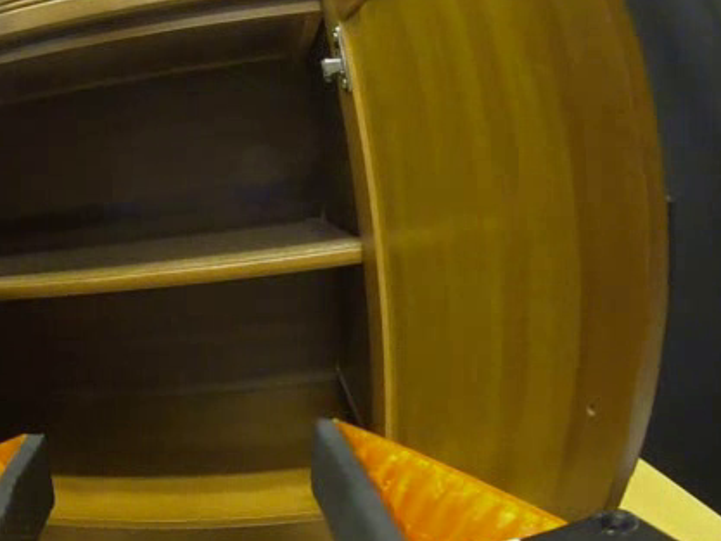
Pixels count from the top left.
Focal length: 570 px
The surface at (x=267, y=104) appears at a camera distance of 77 cm.
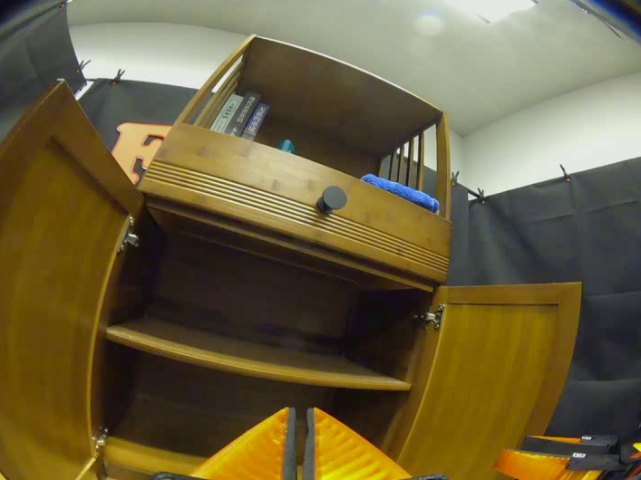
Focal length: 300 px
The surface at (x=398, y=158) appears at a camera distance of 81 cm.
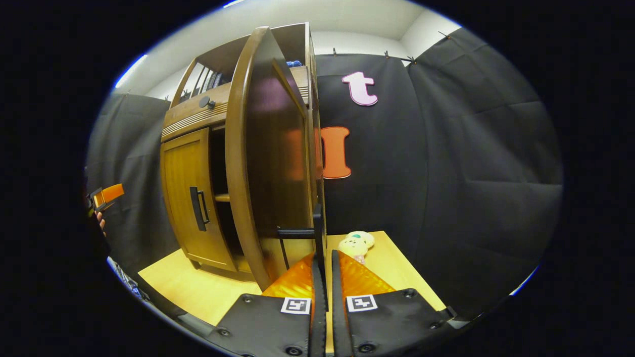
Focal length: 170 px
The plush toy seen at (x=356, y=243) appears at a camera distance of 57 cm.
